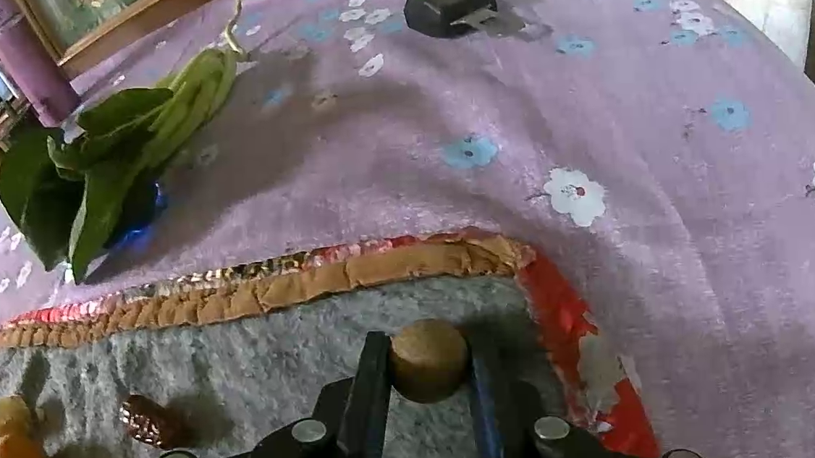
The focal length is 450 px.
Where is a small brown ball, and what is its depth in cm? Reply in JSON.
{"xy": [427, 352], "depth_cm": 11.0}
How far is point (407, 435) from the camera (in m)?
0.12
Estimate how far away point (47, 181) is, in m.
0.19
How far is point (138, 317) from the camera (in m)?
0.16
